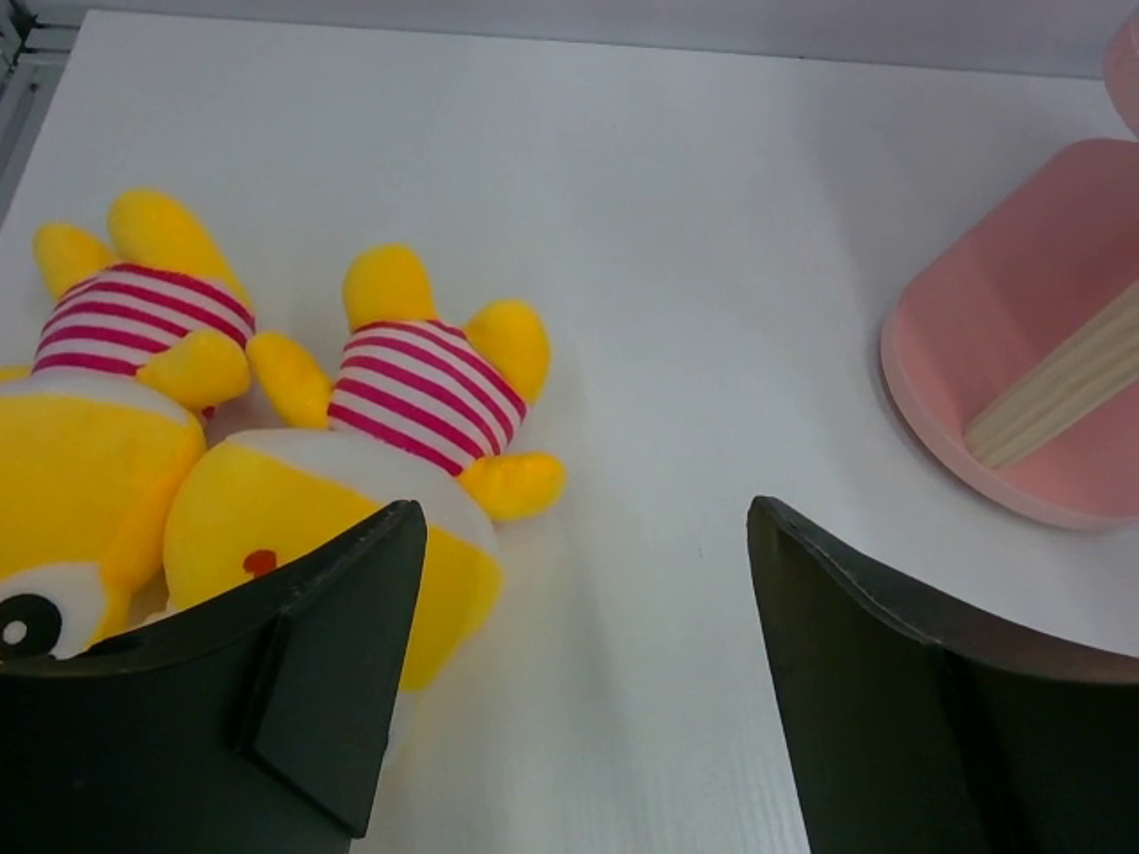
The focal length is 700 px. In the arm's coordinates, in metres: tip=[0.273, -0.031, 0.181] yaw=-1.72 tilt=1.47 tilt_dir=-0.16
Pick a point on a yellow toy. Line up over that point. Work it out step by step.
Yellow toy: at (145, 337)
Spot straight below the gripper: (528, 698)
Offset right in the picture ~ -0.163 m
Offset up in the picture ~ 0.114 m
Picture right, in the arm's axes = (cos(yaw), sin(yaw)) = (cos(-1.72), sin(-1.72)) = (-0.149, -0.989)
Picture up, in the arm's axes = (-sin(yaw), cos(yaw)) = (0.989, -0.149)
Move = offset right * picture right + offset up * picture up = -0.163 * (-0.149, -0.989) + 0.114 * (0.989, -0.149) = (0.137, 0.144) m
Goal = tip + move = (0.273, -0.031) + (0.137, 0.144) = (0.410, 0.113) m
Length of the move = sqrt(0.137**2 + 0.144**2) = 0.199 m
Lined up already (within 0.02 m)? 0.199 >= 0.02, so no
